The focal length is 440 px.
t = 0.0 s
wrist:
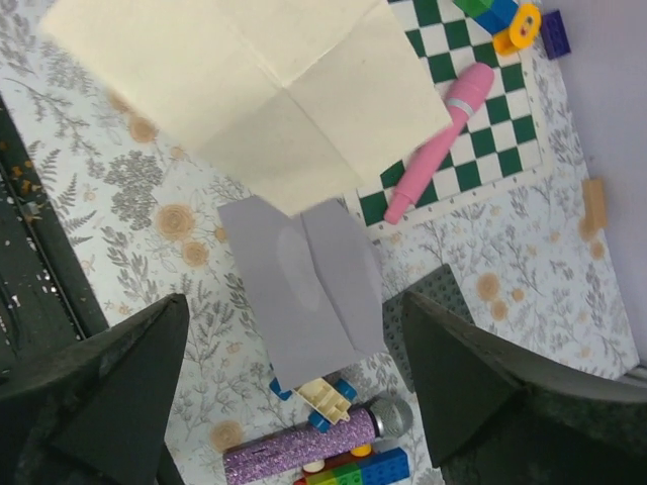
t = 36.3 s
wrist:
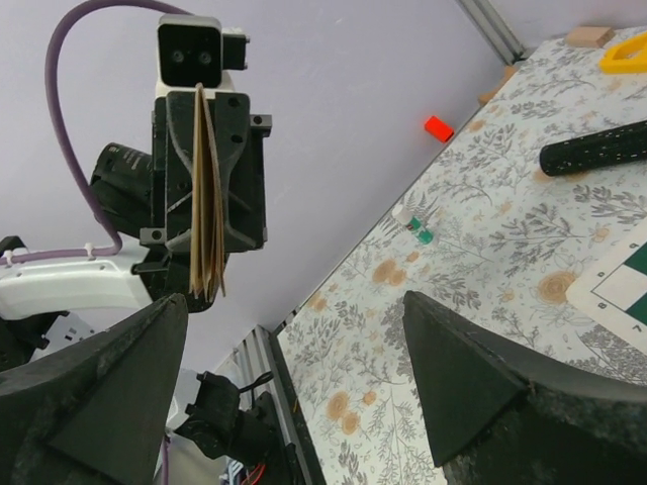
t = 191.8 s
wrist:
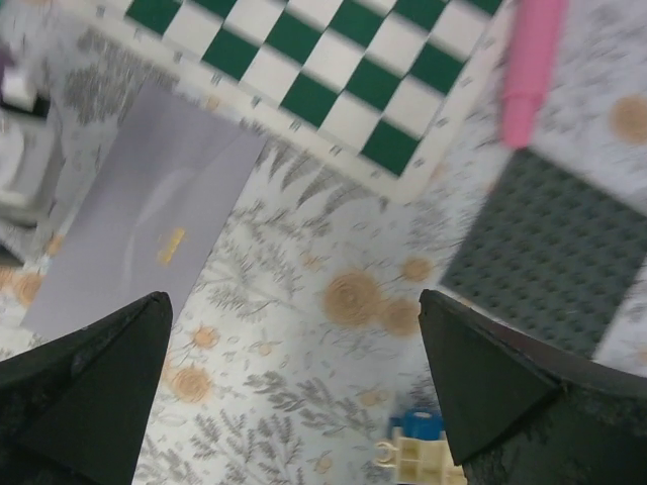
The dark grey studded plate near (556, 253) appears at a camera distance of 34.3 cm.
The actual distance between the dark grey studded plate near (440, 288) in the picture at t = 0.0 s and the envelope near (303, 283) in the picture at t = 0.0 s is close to 20.3 cm.
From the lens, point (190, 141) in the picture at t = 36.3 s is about 24.8 cm away.
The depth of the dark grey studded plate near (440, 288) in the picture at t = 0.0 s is 59.6 cm.
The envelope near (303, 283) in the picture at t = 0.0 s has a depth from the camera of 50.1 cm.
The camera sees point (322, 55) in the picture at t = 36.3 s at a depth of 77.1 cm.
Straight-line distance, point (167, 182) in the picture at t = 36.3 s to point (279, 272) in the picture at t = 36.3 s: 62.5 cm.
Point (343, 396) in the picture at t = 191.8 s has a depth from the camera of 33.8 cm.
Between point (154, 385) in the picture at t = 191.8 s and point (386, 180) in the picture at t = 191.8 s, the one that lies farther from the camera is point (386, 180) in the picture at t = 191.8 s.
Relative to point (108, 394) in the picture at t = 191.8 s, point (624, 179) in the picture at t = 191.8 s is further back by 25.8 cm.
